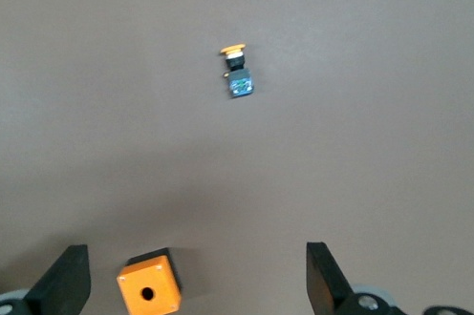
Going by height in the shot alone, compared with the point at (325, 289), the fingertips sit higher.
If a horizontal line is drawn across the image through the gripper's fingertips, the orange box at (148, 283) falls below it.
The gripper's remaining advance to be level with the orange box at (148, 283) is 36.7 cm.
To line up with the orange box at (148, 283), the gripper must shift left.
